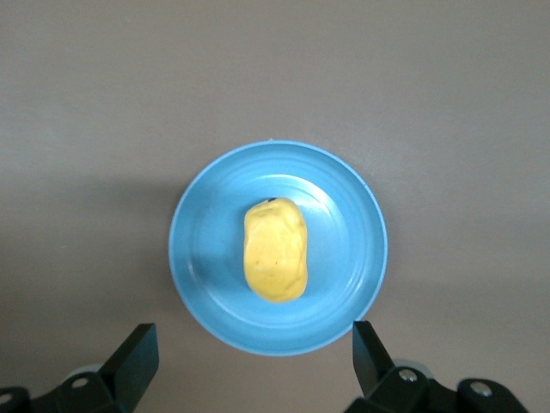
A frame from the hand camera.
Query: Approach-axis distance from fingertips to the plate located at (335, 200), please. Give it in inches. Format: JSON
Result: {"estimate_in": 6.1}
Query: Approach-axis distance from fingertips to the potato, please. Give it in inches. Format: JSON
Result: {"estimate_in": 4.5}
Query: Left of the end effector or right of it, where's the potato? Format: JSON
Result: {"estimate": "right"}
Query: to reach the plate do the jaws go right? Format: JSON
Result: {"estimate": true}
